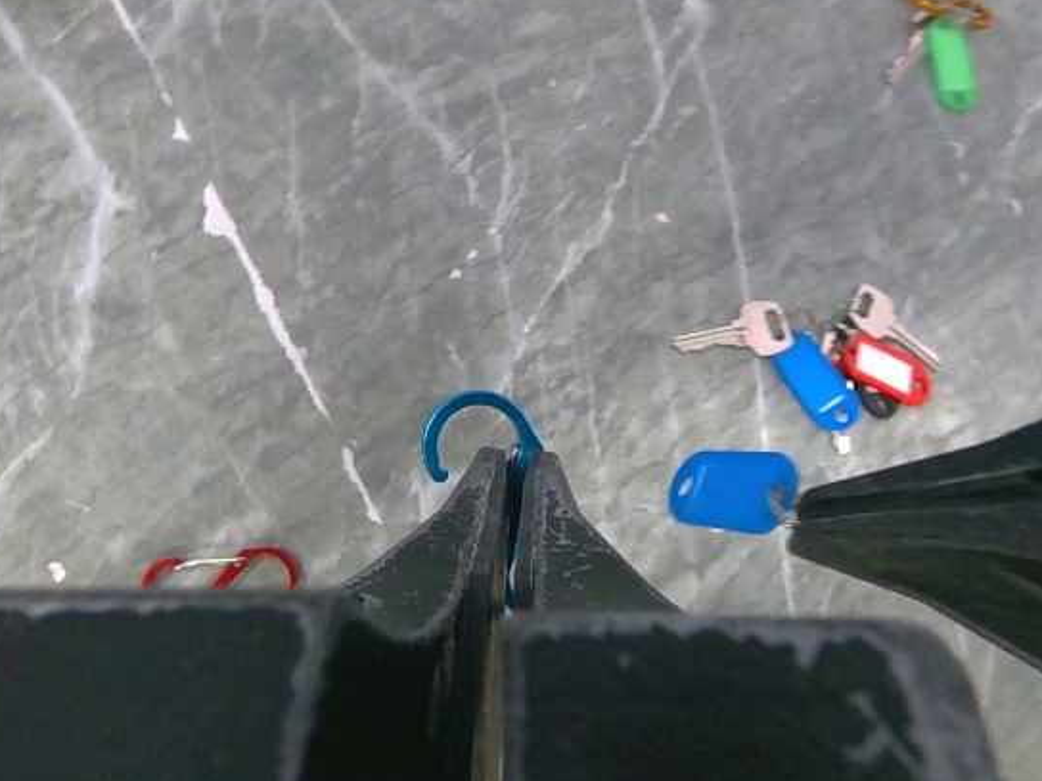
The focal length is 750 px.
Operator: What's the blue key tag at (809, 374)'s width, in inches? Leave out the unit.
Robot: 0.8
Operator: Need to know how long the blue key tag at (809, 374) is before moving on. Report lengths in inches. Leave out the unit.
Robot: 1.7
Operator: From the camera's point of view, which is nearer: the blue key tag at (809, 374) or the green tag at (949, 58)?
Robot: blue key tag
